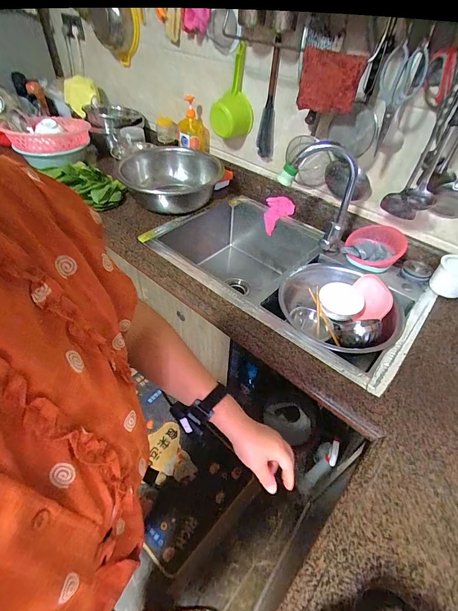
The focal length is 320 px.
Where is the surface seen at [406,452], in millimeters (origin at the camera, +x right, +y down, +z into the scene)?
(343, 285, 611)

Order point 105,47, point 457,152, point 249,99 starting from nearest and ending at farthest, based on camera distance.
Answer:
point 457,152
point 249,99
point 105,47

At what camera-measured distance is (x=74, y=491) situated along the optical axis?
225 millimetres

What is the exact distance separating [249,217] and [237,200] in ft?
0.263

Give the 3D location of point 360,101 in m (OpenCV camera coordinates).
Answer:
(0.368, -0.570, 0.882)

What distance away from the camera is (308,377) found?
71.7 centimetres

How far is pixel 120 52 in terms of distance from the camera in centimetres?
130.3

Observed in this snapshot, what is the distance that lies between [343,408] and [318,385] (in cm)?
6.8

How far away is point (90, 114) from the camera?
54.19 inches

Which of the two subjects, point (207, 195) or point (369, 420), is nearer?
point (369, 420)

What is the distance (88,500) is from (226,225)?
117.4 centimetres

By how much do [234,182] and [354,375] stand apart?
0.902m

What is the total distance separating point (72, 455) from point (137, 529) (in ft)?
0.735

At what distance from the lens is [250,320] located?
32.78 inches

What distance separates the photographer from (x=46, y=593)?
0.193 meters

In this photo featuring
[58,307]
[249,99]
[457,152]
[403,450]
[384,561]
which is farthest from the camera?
[249,99]

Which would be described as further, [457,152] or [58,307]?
[457,152]

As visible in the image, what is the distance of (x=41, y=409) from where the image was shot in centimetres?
20.6

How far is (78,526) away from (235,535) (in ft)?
3.760

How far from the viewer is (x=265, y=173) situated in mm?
1186

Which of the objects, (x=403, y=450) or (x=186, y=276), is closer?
(x=403, y=450)

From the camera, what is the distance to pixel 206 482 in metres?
1.265

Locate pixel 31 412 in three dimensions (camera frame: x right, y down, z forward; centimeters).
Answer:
(-12.6, 6.8, 20.1)
